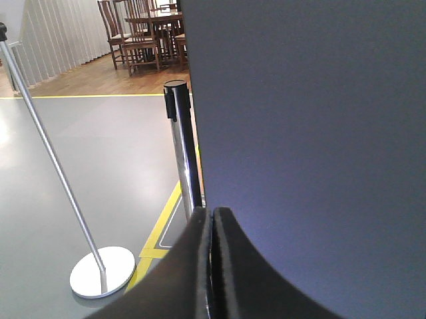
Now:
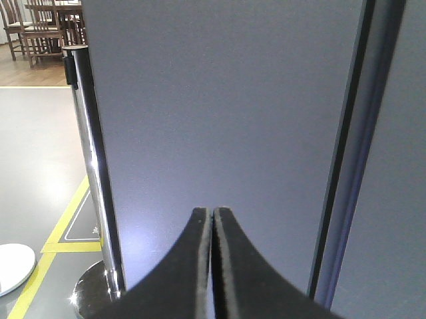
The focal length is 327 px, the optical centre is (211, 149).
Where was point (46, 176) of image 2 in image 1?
[144, 182]
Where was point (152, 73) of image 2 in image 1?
[252, 134]
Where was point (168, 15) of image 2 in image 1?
[270, 81]
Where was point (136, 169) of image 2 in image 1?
hidden
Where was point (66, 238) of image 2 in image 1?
[161, 244]
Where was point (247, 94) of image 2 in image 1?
[353, 153]
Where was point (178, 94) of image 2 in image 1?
[277, 152]
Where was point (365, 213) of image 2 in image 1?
out of view
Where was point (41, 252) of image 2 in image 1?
[139, 256]
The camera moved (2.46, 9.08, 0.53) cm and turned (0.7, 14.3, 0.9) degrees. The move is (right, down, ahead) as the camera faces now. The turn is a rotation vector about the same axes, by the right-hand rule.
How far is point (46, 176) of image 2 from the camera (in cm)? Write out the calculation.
In image 1: (144, 182)
Lens distortion: small
Corrected for the turn = (144, 182) rotated by (-0.7, -14.3, -0.9) degrees = (53, 191)
Disparity in y = 191 − 176 = 15 px
Pixels from centre = 191 − 149 = 42 px
Depth = (focal length × move down − pixels from centre × move ahead) / disparity = (327 × 9.08 − 42 × 0.53) / 15 = (2969.16 − 22.26) / 15 = 2946.9 / 15 = 196.5 cm
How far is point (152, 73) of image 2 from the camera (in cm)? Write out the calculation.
In image 1: (252, 134)
Lens distortion: small
Corrected for the turn = (252, 134) rotated by (-0.7, -14.3, -0.9) degrees = (170, 138)
Disparity in y = 138 − 73 = 65 px
Pixels from centre = 138 − 149 = -11 px
Depth = (focal length × move down − pixels from centre × move ahead) / disparity = (327 × 9.08 − (-11) × 0.53) / 65 = (2969.16 − (-5.83)) / 65 = 2974.99 / 65 = 45.8 cm
